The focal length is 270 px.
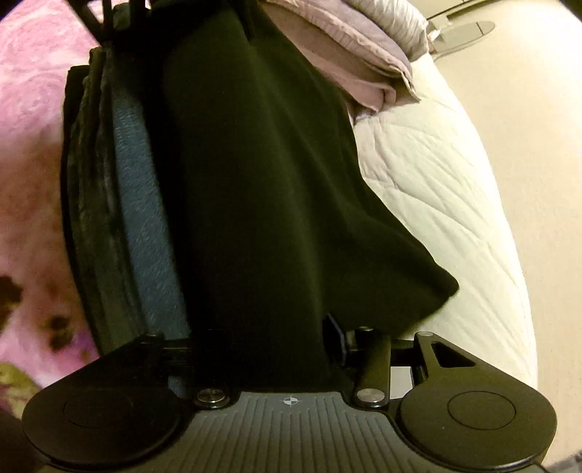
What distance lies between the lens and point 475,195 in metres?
0.271

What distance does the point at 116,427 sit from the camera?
0.128 feet

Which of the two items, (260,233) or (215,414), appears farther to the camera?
(260,233)

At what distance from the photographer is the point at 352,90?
512 mm

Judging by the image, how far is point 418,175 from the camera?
12.48 inches

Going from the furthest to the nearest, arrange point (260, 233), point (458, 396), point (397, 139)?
point (397, 139)
point (260, 233)
point (458, 396)

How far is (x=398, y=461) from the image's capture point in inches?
1.38

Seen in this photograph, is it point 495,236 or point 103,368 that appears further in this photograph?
point 495,236

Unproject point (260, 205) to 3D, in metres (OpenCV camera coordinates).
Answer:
(-0.009, -0.017, 0.097)

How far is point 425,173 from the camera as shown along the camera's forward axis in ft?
1.034

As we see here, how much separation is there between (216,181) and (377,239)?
14.1 cm

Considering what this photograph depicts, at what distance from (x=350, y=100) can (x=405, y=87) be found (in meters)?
0.138

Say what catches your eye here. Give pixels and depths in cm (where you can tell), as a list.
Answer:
- white quilted mattress (444, 197): 28.1 cm
- fuzzy pink blanket (29, 175)

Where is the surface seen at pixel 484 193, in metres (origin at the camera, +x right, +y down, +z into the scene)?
(0.263, -0.078, 0.274)

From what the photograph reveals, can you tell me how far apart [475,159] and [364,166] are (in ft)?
0.609

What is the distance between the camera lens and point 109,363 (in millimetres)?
61

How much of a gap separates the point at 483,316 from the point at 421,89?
1.728 feet

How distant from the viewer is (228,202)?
9.5 cm
